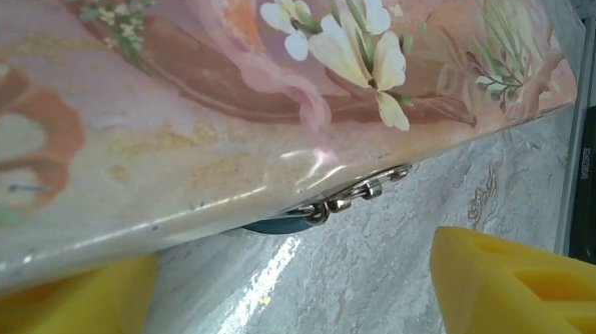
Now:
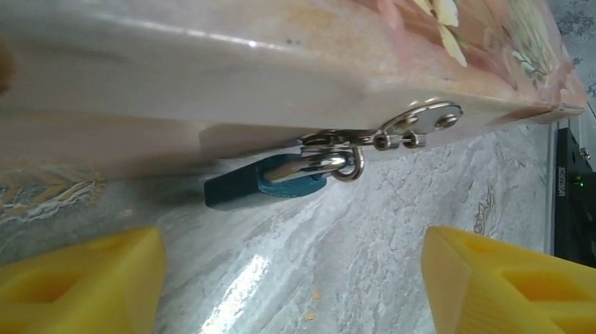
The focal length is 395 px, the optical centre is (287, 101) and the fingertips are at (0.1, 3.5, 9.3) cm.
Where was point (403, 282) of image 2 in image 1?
[376, 268]
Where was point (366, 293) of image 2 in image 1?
[331, 279]
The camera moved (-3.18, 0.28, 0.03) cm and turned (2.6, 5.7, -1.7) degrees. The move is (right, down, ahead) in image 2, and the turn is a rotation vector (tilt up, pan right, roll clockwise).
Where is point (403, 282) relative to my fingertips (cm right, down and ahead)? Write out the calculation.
Match in image 1: (376, 268)
Lens distortion: small
With the camera's turn undone = (376, 268) rotated by (-2.6, -5.7, 1.7) degrees = (332, 289)
Shift in x = 332 - 403 = -71 px
Pixels from centre = 332 - 287 = 45 px
Depth = (focal length * move right - pixels from centre * move ahead) / shift = (395 * (-3.18) - 45 * 0.03) / (-71) = (-1256.1 - 1.35) / (-71) = -1257.45 / (-71) = 17.7 cm
Right of the camera = (x - centre x) * depth / focal length = (403 - 287) * 17.7 / 395 = 5.2 cm
Down from the camera = (y - centre y) * depth / focal length = (282 - 101) * 17.7 / 395 = 8.1 cm
Offset = (right, down, depth) - fingertips = (5.2, 8.1, 17.7) - (0.1, 3.5, 9.3) = (5.1, 4.6, 8.4) cm
If I closed now, would that point be between the fingertips? no
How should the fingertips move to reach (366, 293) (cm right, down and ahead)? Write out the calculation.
Match in image 1: (331, 279)
Lens distortion: small
With the camera's turn undone = (331, 279) rotated by (-2.6, -5.7, 1.7) degrees = (286, 301)
Shift in x = 286 - 366 = -80 px
Pixels from centre = 286 - 287 = -1 px
Depth = (focal length * move right - pixels from centre * move ahead) / shift = (395 * (-3.18) - (-1) * 0.03) / (-80) = (-1256.1 - (-0.03)) / (-80) = -1256.07 / (-80) = 15.7 cm
Right of the camera = (x - centre x) * depth / focal length = (366 - 287) * 15.7 / 395 = 3.1 cm
Down from the camera = (y - centre y) * depth / focal length = (293 - 101) * 15.7 / 395 = 7.6 cm
Offset = (right, down, depth) - fingertips = (3.1, 7.6, 15.7) - (0.1, 3.5, 9.3) = (3.0, 4.1, 6.4) cm
If I closed now, would that point be between the fingertips? no
